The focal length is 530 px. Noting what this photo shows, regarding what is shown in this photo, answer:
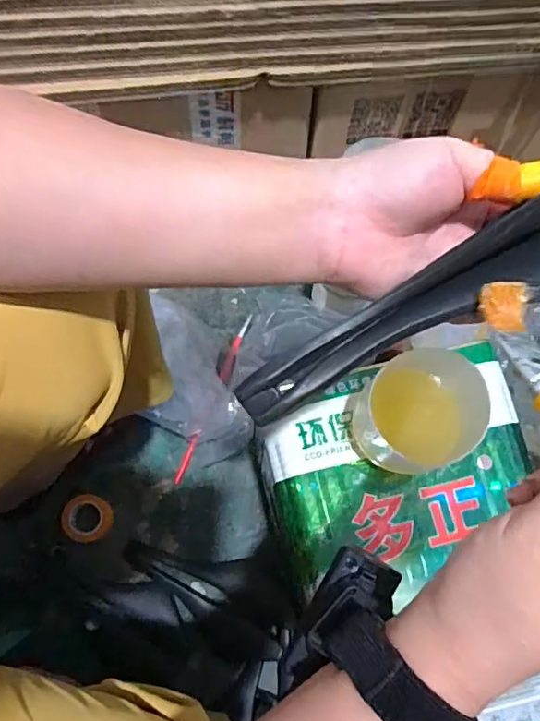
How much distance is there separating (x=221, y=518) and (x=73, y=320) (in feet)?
1.375

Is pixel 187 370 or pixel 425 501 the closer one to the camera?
pixel 425 501

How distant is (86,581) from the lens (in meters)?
0.640

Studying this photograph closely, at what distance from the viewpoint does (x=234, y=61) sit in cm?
47.4

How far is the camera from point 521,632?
0.543ft

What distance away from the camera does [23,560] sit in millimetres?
643

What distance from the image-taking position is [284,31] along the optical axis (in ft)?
1.510

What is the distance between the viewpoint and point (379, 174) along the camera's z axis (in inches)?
11.03

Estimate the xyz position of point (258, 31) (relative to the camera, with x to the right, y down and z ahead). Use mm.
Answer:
(-10, -239, 458)

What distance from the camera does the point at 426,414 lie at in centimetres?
49.0

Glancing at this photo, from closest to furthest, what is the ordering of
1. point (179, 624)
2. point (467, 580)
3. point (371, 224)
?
point (467, 580)
point (371, 224)
point (179, 624)

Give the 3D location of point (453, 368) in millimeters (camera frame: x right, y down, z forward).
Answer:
(145, 12, 430)

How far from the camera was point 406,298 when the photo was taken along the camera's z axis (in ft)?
0.930

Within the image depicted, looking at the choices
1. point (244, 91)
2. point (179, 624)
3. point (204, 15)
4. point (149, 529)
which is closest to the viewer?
point (204, 15)

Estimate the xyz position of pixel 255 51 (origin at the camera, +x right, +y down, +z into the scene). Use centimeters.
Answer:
(-1.2, -23.2, 46.9)

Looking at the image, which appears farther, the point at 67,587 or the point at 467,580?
the point at 67,587

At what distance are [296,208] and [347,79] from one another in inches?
10.66

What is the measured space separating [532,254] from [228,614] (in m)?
0.530

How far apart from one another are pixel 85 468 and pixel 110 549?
0.368 ft

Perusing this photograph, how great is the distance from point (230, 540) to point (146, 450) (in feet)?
0.531

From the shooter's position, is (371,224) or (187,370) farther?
(187,370)

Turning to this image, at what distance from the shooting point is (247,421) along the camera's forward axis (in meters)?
0.661

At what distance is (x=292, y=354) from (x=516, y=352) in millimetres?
108
